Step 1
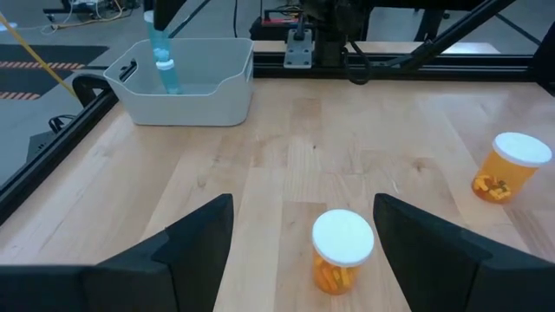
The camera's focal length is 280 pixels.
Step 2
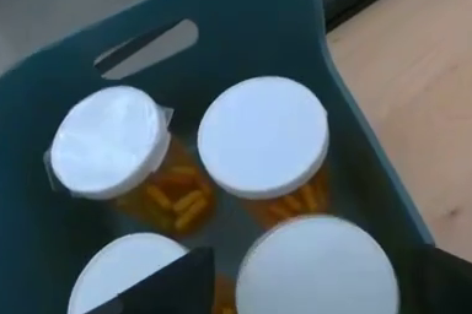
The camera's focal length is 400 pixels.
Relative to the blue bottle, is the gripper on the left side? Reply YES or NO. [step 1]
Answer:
NO
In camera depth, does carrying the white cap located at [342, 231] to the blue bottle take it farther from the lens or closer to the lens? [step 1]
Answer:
Farther
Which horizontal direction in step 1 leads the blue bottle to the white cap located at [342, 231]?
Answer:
Right
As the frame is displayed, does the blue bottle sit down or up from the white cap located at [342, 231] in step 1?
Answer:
Up
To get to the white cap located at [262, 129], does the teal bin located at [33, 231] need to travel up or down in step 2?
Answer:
Up
